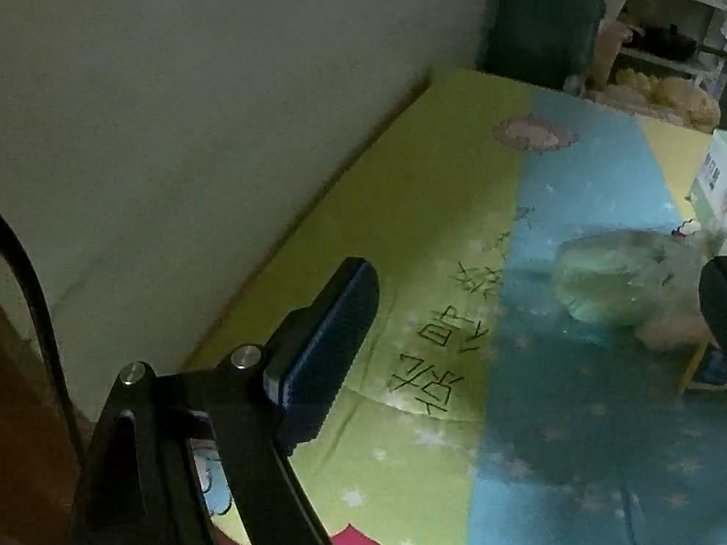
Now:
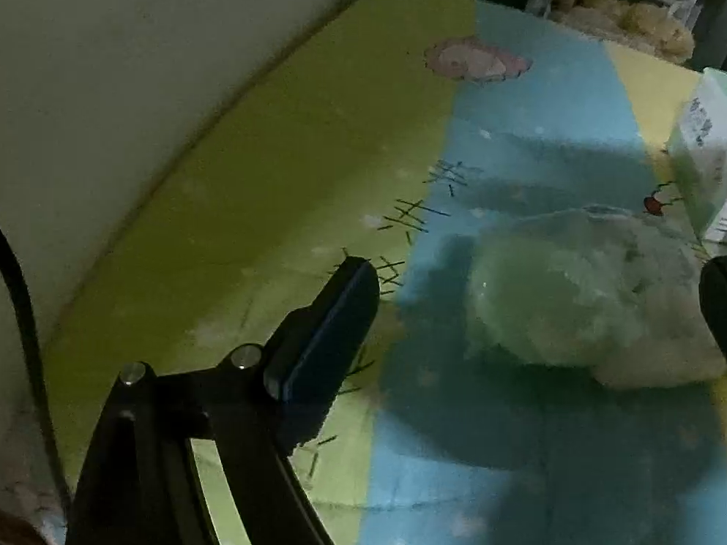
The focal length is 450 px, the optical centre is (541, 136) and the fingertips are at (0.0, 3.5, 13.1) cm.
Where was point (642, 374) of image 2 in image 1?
[673, 335]
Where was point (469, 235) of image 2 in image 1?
[546, 254]
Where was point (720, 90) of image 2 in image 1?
[724, 144]
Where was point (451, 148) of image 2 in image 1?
[525, 199]
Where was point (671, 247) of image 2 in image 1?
[691, 255]
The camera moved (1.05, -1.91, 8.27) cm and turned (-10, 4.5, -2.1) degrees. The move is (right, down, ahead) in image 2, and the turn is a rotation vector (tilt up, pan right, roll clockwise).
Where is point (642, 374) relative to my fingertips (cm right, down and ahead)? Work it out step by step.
Same point in image 1: (673, 335)
Lens distortion: significant, but it mostly cancels in the depth
With the camera's turn undone = (673, 335) rotated by (10, -4.5, 2.1) degrees = (623, 248)
Disparity in y = 248 - 374 = -126 px
Pixels from centre = 248 - 136 = 112 px
Depth = (focal length * move down - pixels from centre * move ahead) / disparity = (450 * (-1.91) - 112 * 8.27) / (-126) = (-859.5 - 926.24) / (-126) = -1785.74 / (-126) = 14.2 cm
Right of the camera ≈ 3.6 cm
Down from the camera ≈ 8.5 cm
Offset = (right, down, depth) - fingertips = (3.6, 8.5, 14.2) - (0.0, 3.5, 13.1) = (3.6, 5.0, 1.1) cm
Between the fingers? no
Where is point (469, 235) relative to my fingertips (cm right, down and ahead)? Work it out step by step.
Same point in image 1: (546, 254)
Lens distortion: small
With the camera's turn undone = (546, 254) rotated by (10, -4.5, 2.1) degrees = (508, 173)
Disparity in y = 173 - 235 = -62 px
Pixels from centre = 173 - 136 = 37 px
Depth = (focal length * move down - pixels from centre * move ahead) / disparity = (450 * (-1.91) - 37 * 8.27) / (-62) = (-859.5 - 305.99) / (-62) = -1165.49 / (-62) = 18.8 cm
Right of the camera ≈ -3.1 cm
Down from the camera ≈ 4.3 cm
Offset = (right, down, depth) - fingertips = (-3.1, 4.3, 18.8) - (0.0, 3.5, 13.1) = (-3.1, 0.8, 5.7) cm
Between the fingers? no
